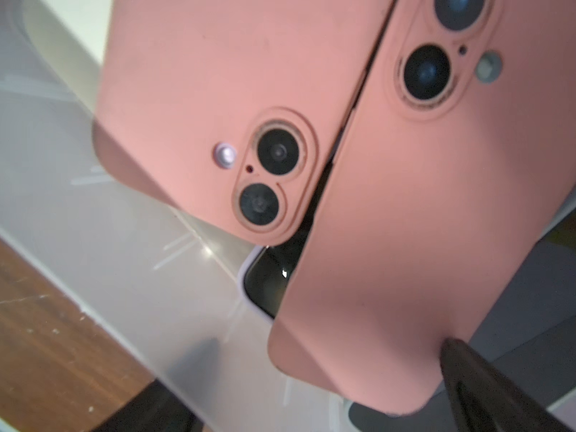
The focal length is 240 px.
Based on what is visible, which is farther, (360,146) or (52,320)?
(52,320)

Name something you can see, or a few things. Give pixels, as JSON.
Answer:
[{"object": "pink phone", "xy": [431, 243]}, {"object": "storage box", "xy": [58, 187]}]

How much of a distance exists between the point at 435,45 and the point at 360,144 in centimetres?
3.1

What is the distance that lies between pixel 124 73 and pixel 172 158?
0.93 inches

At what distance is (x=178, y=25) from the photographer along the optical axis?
6.7cm

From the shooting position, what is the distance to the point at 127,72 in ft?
0.239

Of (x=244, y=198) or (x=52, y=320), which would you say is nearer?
(x=244, y=198)

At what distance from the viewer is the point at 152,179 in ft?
0.259

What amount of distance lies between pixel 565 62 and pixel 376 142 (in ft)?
0.177

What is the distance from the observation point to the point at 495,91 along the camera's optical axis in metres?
0.063

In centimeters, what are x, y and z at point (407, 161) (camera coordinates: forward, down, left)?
(7.2, -1.6, -3.7)

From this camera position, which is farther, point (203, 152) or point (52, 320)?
point (52, 320)

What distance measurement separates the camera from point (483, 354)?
0.107 metres

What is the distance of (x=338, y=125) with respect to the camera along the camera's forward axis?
7.2cm

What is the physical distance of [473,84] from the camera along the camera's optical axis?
0.063 metres

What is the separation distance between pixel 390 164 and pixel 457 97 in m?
0.025

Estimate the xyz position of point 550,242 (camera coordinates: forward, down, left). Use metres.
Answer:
(0.094, 0.011, -0.116)

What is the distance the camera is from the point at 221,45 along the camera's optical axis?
0.067 metres
